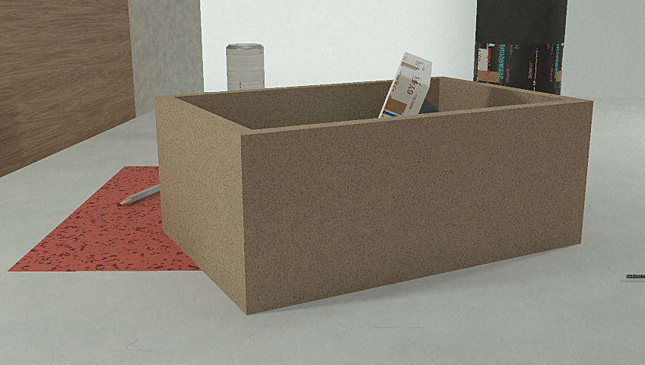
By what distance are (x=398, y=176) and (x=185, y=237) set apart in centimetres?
18.7

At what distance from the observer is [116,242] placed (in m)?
0.62

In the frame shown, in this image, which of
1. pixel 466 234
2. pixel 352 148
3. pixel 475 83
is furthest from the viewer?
pixel 475 83

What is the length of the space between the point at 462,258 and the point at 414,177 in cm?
8.3

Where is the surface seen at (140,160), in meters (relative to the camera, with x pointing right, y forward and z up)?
(-0.229, 0.926, 0.027)

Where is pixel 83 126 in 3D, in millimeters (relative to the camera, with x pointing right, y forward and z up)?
(-441, 1356, 103)

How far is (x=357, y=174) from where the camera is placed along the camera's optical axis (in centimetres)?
49.8

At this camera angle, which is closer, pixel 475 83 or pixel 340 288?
pixel 340 288

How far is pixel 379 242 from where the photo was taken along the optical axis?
1.703 feet

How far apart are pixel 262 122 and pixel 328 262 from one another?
20.1cm

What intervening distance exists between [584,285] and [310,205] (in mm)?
209

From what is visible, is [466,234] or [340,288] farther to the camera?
[466,234]

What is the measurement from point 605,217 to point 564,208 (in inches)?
4.39

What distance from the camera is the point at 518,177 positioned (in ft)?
1.86

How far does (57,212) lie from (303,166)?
13.35 inches

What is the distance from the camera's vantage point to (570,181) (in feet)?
1.95

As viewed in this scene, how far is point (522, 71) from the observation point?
714mm

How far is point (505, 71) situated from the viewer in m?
0.72

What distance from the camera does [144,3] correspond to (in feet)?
17.35

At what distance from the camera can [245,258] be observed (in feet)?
1.55

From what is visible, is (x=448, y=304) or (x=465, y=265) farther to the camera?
(x=465, y=265)

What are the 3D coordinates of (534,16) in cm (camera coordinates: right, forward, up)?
(20.2, 70.1, 15.8)

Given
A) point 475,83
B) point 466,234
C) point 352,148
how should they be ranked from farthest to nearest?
point 475,83, point 466,234, point 352,148
